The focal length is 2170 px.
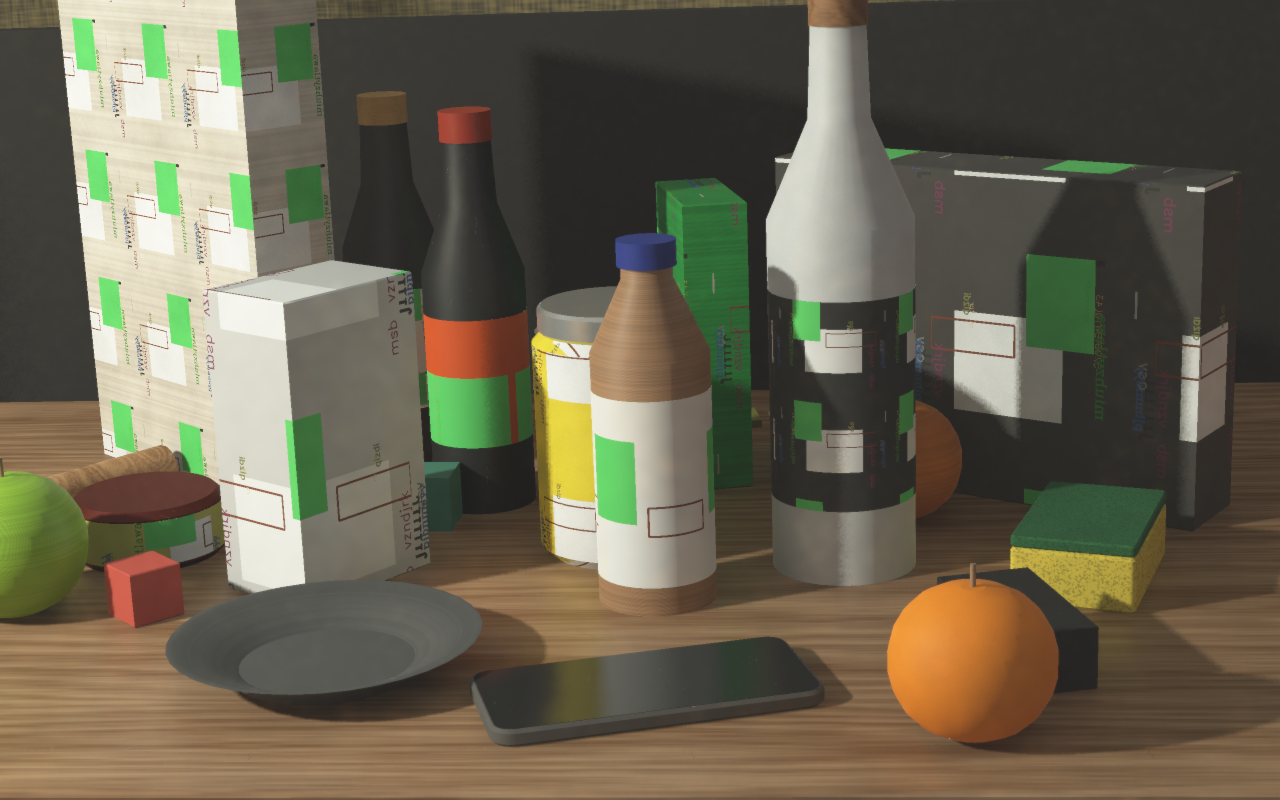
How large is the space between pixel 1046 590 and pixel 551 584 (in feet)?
0.875

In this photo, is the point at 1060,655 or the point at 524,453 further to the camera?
the point at 524,453

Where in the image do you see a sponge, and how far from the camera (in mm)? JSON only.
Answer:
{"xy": [1093, 543], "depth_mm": 1064}

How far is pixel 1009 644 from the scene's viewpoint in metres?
0.897

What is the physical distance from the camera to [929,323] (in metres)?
1.250

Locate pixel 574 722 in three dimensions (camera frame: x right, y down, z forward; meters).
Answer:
(-0.029, 0.140, 0.944)

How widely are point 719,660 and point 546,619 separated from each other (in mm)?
119

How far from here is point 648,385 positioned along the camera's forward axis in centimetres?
105.7

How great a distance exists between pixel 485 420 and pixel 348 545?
0.148m

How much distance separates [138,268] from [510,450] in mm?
267

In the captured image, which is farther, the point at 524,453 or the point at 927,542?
the point at 524,453

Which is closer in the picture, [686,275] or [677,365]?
[677,365]

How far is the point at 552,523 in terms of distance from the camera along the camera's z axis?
1.164 meters

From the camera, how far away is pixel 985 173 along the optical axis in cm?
120.7

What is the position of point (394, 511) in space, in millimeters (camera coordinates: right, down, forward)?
(-130, 59, 1151)

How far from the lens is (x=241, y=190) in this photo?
122.7 cm

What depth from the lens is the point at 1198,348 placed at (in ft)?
3.799

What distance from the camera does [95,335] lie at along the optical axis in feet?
4.549

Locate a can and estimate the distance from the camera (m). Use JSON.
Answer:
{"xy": [153, 517], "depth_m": 1.170}
